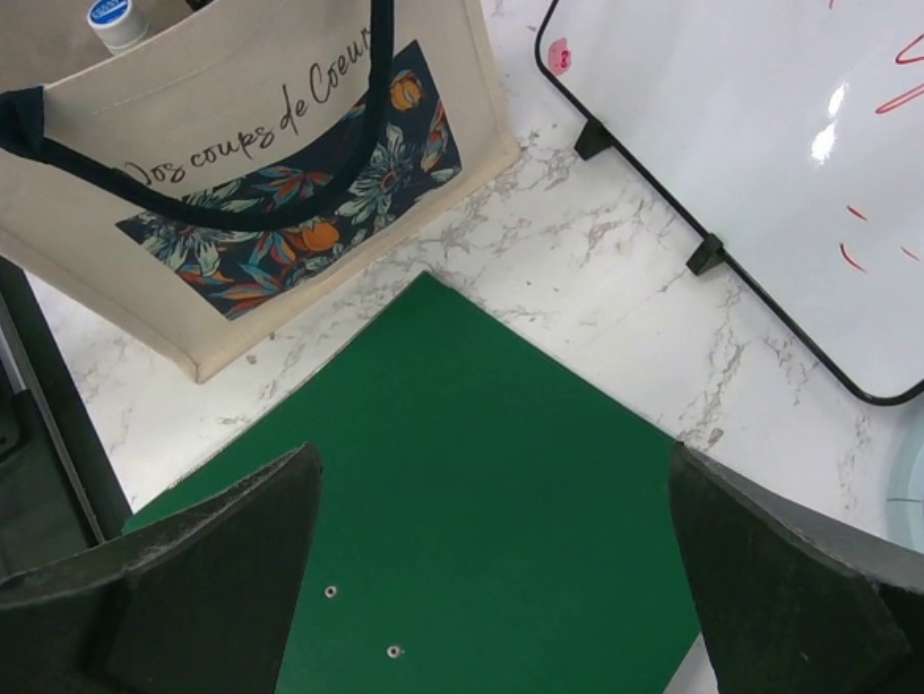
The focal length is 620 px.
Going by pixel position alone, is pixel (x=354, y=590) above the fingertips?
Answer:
No.
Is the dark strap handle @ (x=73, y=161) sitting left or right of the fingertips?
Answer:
Left.
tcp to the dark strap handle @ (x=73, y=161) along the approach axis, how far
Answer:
Approx. 200 mm.
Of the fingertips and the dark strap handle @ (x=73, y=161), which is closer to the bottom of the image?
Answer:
The fingertips.
